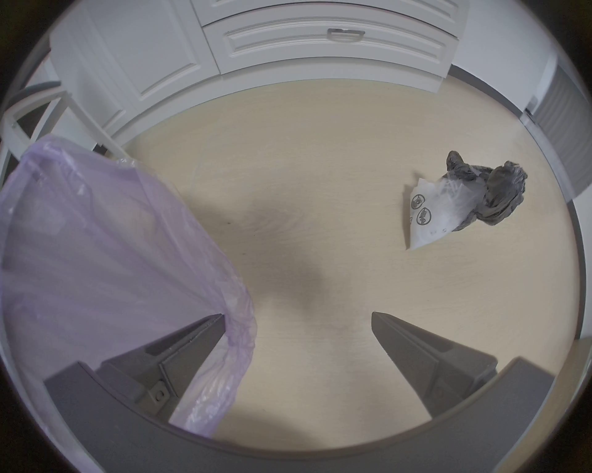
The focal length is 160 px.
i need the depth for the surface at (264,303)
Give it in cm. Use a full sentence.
The surface at (264,303) appears at a camera distance of 21.1 centimetres.
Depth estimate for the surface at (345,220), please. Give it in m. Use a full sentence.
The camera is separated from the surface at (345,220) by 0.235 metres.
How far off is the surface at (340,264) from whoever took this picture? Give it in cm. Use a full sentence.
In camera coordinates, the surface at (340,264) has a depth of 21.6 centimetres.
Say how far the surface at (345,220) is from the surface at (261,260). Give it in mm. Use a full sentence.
The distance separating the surface at (345,220) and the surface at (261,260) is roughly 138 millimetres.
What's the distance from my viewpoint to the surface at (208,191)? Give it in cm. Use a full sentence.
The estimated depth of the surface at (208,191) from the camera is 28.3 centimetres.
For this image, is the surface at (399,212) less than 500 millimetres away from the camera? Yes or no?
yes
